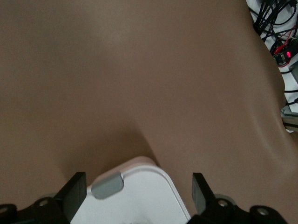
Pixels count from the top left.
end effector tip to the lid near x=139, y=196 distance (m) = 0.23
